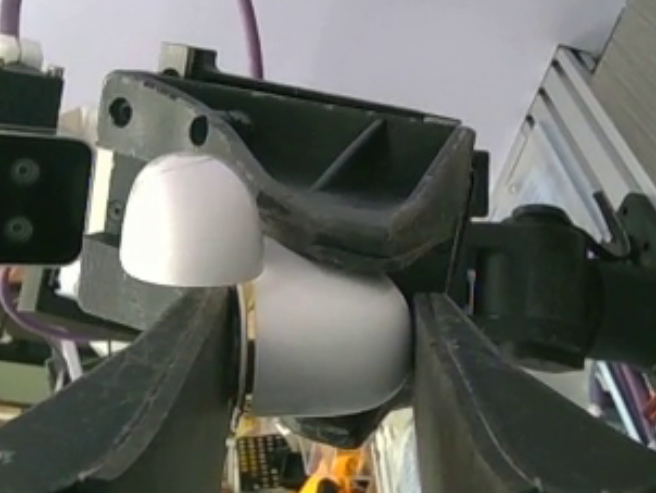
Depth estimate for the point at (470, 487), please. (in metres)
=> approximately 0.087 metres
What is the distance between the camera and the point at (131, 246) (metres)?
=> approximately 0.138 metres
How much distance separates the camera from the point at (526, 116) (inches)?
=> approximately 31.3 inches
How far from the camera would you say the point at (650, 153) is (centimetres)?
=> approximately 58.7 centimetres
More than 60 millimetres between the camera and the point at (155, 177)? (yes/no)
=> yes
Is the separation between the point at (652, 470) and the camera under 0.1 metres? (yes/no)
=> yes
